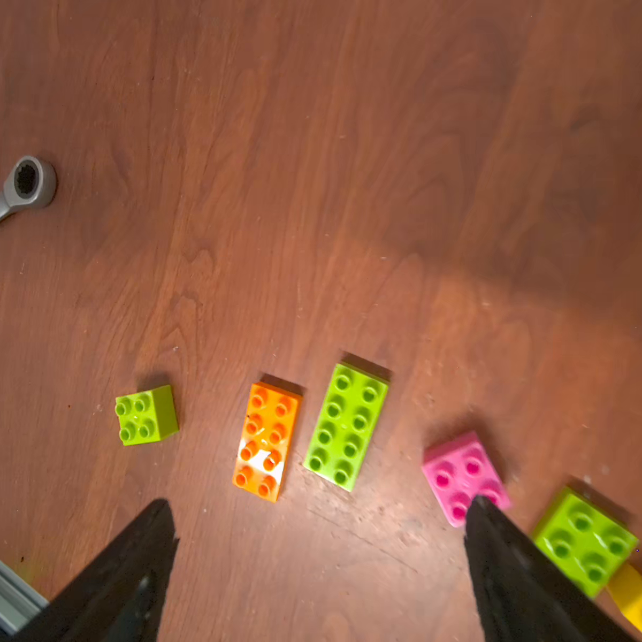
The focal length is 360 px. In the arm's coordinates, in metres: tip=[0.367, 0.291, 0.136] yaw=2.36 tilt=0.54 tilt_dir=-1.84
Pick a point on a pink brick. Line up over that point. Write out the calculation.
Pink brick: at (458, 469)
Spot straight below the gripper: (386, 408)
Error right in the picture ≈ 0.040 m
Error up in the picture ≈ -0.021 m
Picture right, in the arm's axes = (cos(yaw), sin(yaw)) = (cos(2.36), sin(2.36)) = (-0.710, 0.704)
Picture up, in the arm's axes = (-sin(yaw), cos(yaw)) = (-0.704, -0.710)
Move = error right × picture right + error up × picture up = 0.040 × (-0.710, 0.704) + (-0.021) × (-0.704, -0.710) = (-0.014, 0.043) m
Target = tip + move = (0.367, 0.291) + (-0.014, 0.043) = (0.353, 0.334) m
Distance to move = √((-0.014)² + 0.043²) = 0.045 m
Lined up to begin with (within 0.02 m)? 0.045 ≥ 0.02, so no
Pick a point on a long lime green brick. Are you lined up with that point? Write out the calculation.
Long lime green brick: at (355, 397)
Spot straight below the gripper: (386, 408)
Error right in the picture ≈ -0.016 m
Error up in the picture ≈ 0.006 m
Picture right, in the arm's axes = (cos(yaw), sin(yaw)) = (cos(2.36), sin(2.36)) = (-0.710, 0.704)
Picture up, in the arm's axes = (-sin(yaw), cos(yaw)) = (-0.704, -0.710)
Move = error right × picture right + error up × picture up = -0.016 × (-0.710, 0.704) + 0.006 × (-0.704, -0.710) = (0.007, -0.016) m
Target = tip + move = (0.367, 0.291) + (0.007, -0.016) = (0.374, 0.275) m
Distance to move = √(0.007² + (-0.016)²) = 0.017 m
Lined up (within 0.02 m)? 0.017 < 0.02, so yes
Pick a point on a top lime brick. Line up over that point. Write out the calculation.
Top lime brick: at (580, 538)
Spot straight below the gripper: (386, 408)
Error right in the picture ≈ 0.095 m
Error up in the picture ≈ -0.049 m
Picture right, in the arm's axes = (cos(yaw), sin(yaw)) = (cos(2.36), sin(2.36)) = (-0.710, 0.704)
Picture up, in the arm's axes = (-sin(yaw), cos(yaw)) = (-0.704, -0.710)
Move = error right × picture right + error up × picture up = 0.095 × (-0.710, 0.704) + (-0.049) × (-0.704, -0.710) = (-0.033, 0.102) m
Target = tip + move = (0.367, 0.291) + (-0.033, 0.102) = (0.334, 0.393) m
Distance to move = √((-0.033)² + 0.102²) = 0.107 m
Lined up to begin with (within 0.02 m)? 0.107 ≥ 0.02, so no
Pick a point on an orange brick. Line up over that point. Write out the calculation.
Orange brick: at (273, 406)
Spot straight below the gripper: (386, 408)
Error right in the picture ≈ -0.069 m
Error up in the picture ≈ -0.002 m
Picture right, in the arm's axes = (cos(yaw), sin(yaw)) = (cos(2.36), sin(2.36)) = (-0.710, 0.704)
Picture up, in the arm's axes = (-sin(yaw), cos(yaw)) = (-0.704, -0.710)
Move = error right × picture right + error up × picture up = -0.069 × (-0.710, 0.704) + (-0.002) × (-0.704, -0.710) = (0.050, -0.047) m
Target = tip + move = (0.367, 0.291) + (0.050, -0.047) = (0.417, 0.244) m
Distance to move = √(0.050² + (-0.047)²) = 0.069 m
Lined up to begin with (within 0.02 m)? 0.069 ≥ 0.02, so no
